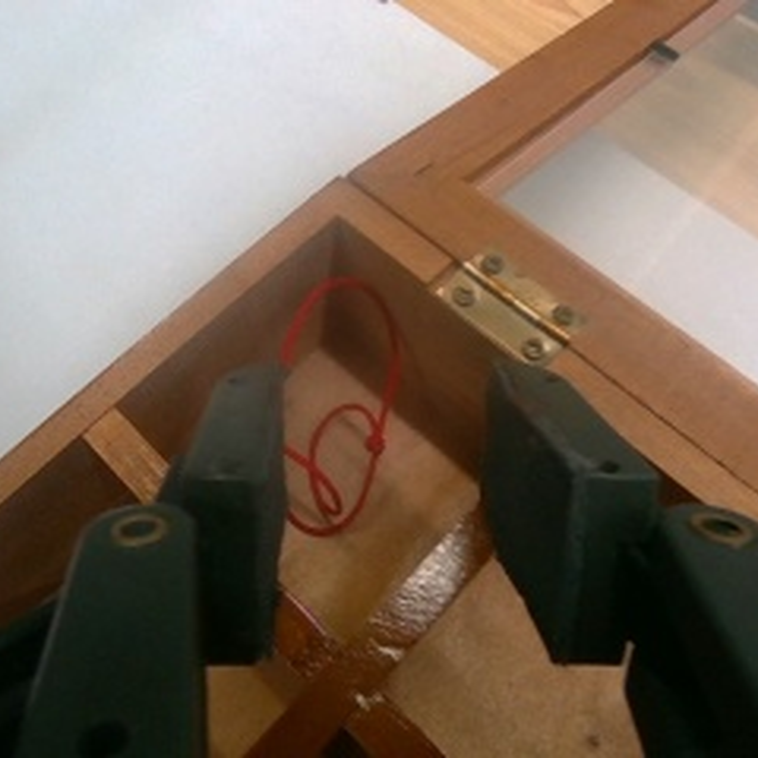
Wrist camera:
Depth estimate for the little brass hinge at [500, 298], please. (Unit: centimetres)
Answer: Close to 12.6cm.
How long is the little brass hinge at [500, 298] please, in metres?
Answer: It measures roughly 0.024m.
